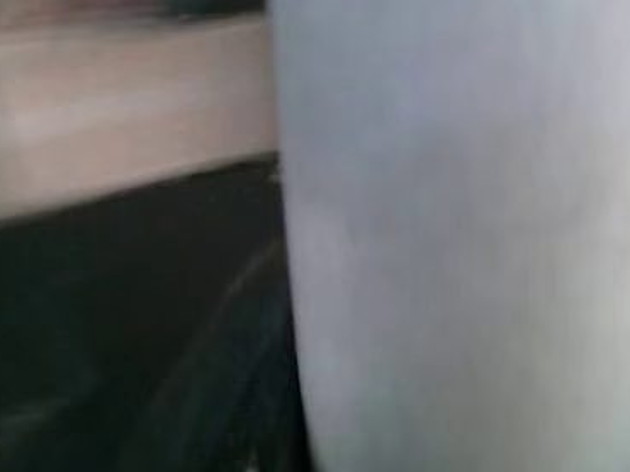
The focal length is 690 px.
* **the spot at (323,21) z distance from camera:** 2.2 inches.
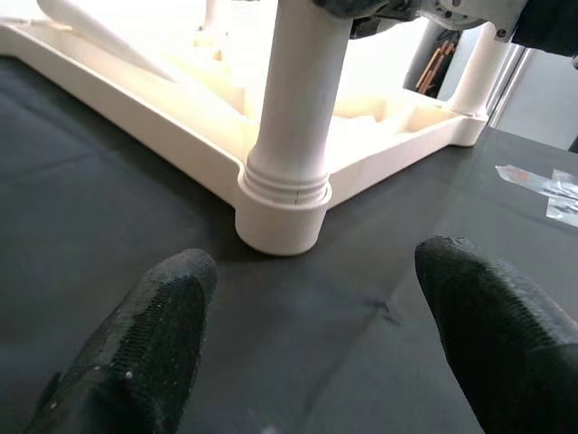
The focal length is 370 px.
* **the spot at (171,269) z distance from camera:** 3.2 inches.
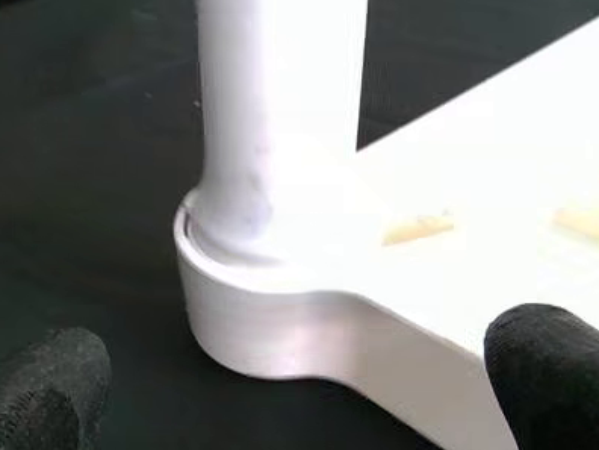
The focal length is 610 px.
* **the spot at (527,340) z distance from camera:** 3.6 inches.
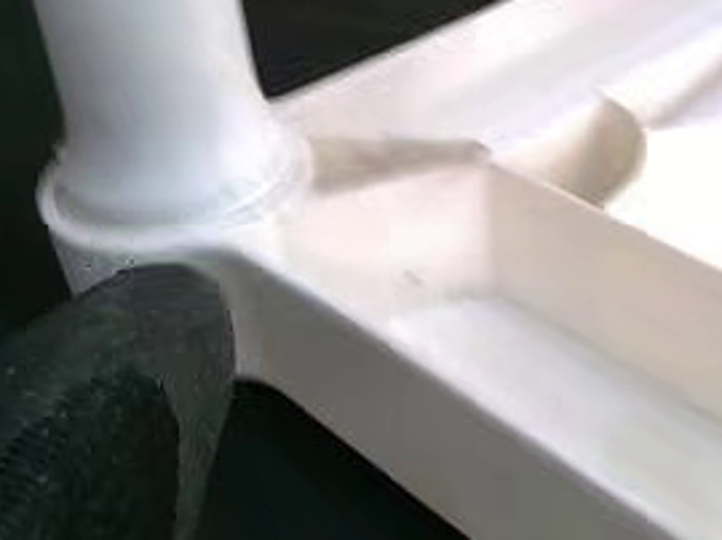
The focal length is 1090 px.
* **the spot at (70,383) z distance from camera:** 3.0 inches.
